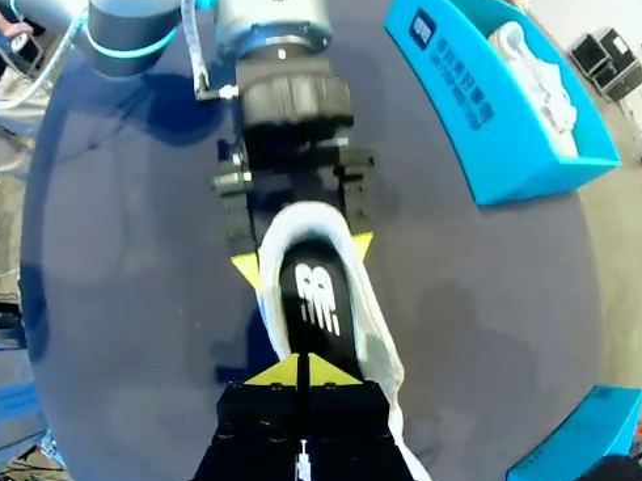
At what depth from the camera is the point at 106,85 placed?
0.289 m

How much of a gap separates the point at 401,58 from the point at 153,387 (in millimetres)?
560

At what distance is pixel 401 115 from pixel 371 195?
0.133 meters

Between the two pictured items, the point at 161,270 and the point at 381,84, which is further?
the point at 381,84

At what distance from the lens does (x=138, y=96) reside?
290 mm

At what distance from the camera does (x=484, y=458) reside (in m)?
0.238

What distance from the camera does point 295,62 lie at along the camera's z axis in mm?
158

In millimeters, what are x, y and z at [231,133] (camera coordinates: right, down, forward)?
(-102, -126, 291)

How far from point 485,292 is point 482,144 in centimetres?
17.8

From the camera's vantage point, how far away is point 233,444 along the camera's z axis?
0.059 m

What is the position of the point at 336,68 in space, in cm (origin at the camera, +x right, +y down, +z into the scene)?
(2.4, -24.3, 33.6)

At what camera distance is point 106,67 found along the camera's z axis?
170 mm

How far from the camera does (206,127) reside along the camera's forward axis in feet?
0.949

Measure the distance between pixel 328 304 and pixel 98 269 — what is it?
0.256 m

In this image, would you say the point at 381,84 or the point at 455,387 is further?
the point at 381,84

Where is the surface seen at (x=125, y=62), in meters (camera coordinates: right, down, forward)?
(-0.185, -0.178, 0.174)

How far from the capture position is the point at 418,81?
35.3 centimetres

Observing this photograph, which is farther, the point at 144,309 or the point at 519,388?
the point at 519,388

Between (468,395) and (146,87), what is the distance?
1.942ft

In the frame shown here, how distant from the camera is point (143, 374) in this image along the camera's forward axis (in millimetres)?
219

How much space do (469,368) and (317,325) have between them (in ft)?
0.666
